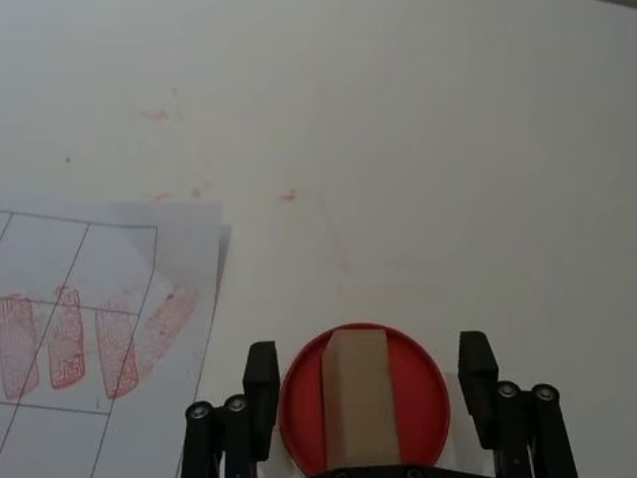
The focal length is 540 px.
**Question:** Let me check the distance from the point at [42, 409] to the point at [76, 353]. Use inches. Reply in plain English.
**Answer:** They're about 0.9 in apart.

**Question:** Determine whether the point at [184, 188] is located at a distance greater than 6 in from the camera. (yes/no)
**Answer:** yes

**Question:** Which is the more faraway one, the point at [455, 212] or the point at [42, 409]? Reply in plain English.
**Answer:** That's the point at [455, 212].

**Question:** What's the camera's distance to the point at [103, 424] (inches)? Reply in plain English.
**Answer:** It's about 8.1 in away.

**Question:** is the camera less than 5 in away from the point at [622, 246]
(yes/no)
**Answer:** no

**Question:** Could you check which is nearer to the camera, the point at [599, 242] or the point at [76, 353]? Reply in plain English.
**Answer:** The point at [76, 353] sits closer.

**Question:** How far are the point at [184, 188] and the point at [599, 242] from each other (inches)? Reply in plain English.
**Answer:** My estimate is 8.0 in.

